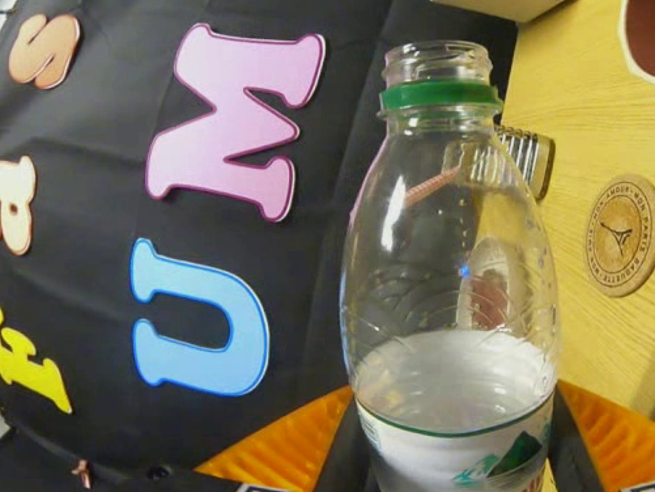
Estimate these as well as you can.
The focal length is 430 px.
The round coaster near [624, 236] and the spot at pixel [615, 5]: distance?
The real-world distance between the round coaster near [624, 236] and the spot at pixel [615, 5] is approximately 0.246m.
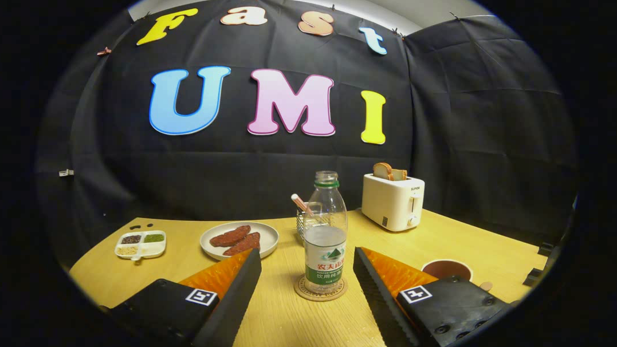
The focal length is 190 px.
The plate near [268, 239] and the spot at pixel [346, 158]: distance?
The real-world distance between the plate near [268, 239] and the spot at pixel [346, 158] is approximately 0.501m.
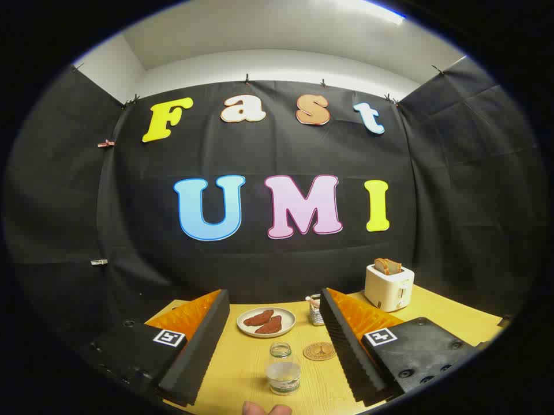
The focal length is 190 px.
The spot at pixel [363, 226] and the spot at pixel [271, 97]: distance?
The real-world distance between the spot at pixel [363, 226] and the spot at pixel [271, 97] is approximately 0.892m.
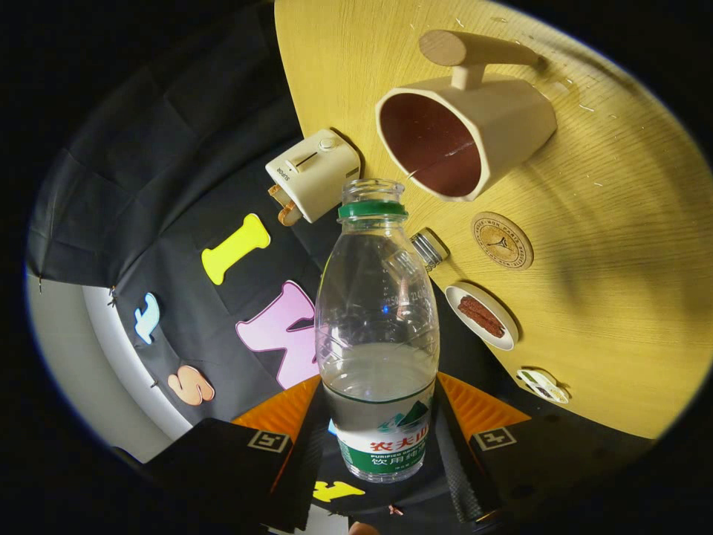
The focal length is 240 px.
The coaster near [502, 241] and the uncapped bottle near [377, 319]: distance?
The real-world distance between the coaster near [502, 241] and the uncapped bottle near [377, 319] is approximately 0.250m.
